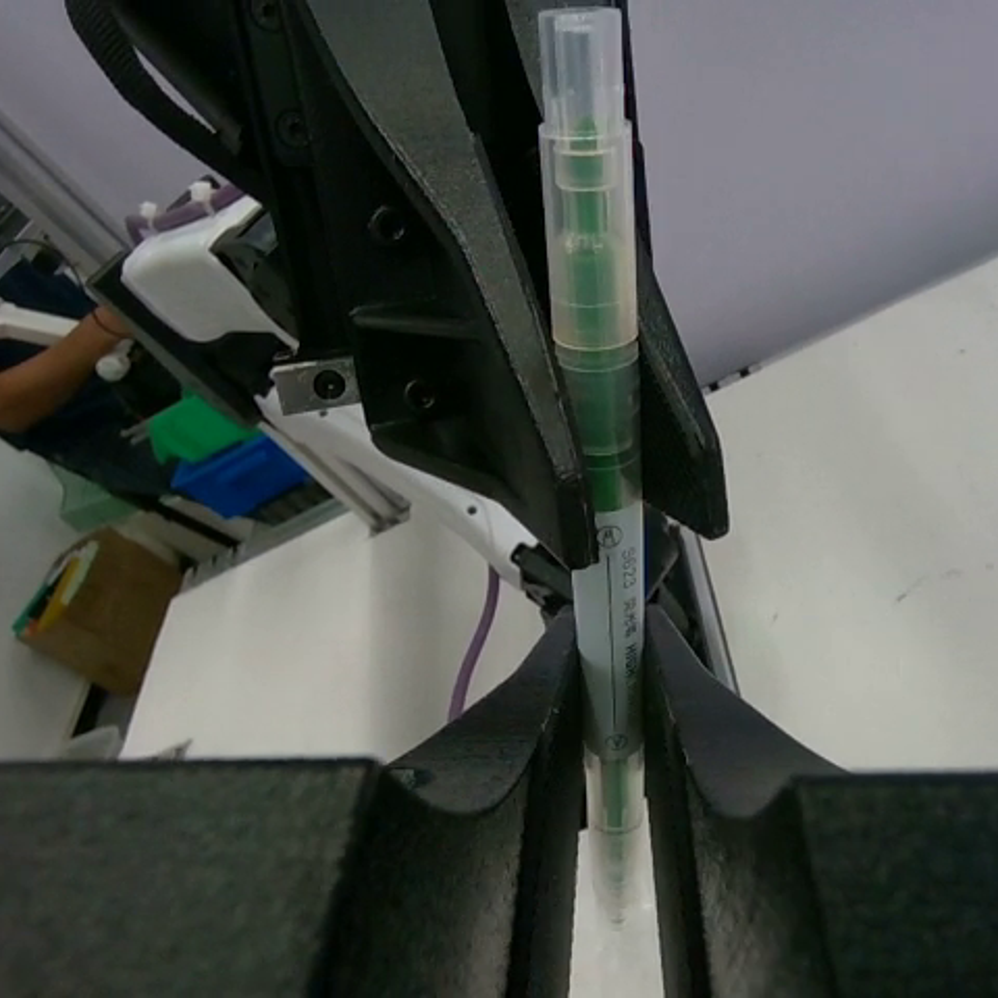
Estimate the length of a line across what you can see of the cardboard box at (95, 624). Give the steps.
Real span: about 35.8 cm
Edge pixels: (71, 667), (140, 546)
Apparent span = sqrt((140 - 71)^2 + (667 - 546)^2) = 139 px
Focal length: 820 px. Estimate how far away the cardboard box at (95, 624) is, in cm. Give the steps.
Depth = focal length * real span / apparent span = 820 * 35.8 / 139 = 211.2 cm
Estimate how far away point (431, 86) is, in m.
0.106
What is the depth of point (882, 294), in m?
0.719
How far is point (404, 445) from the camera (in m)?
0.146
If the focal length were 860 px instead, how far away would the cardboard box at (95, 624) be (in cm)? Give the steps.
Depth = focal length * real span / apparent span = 860 * 35.8 / 139 = 221.5 cm
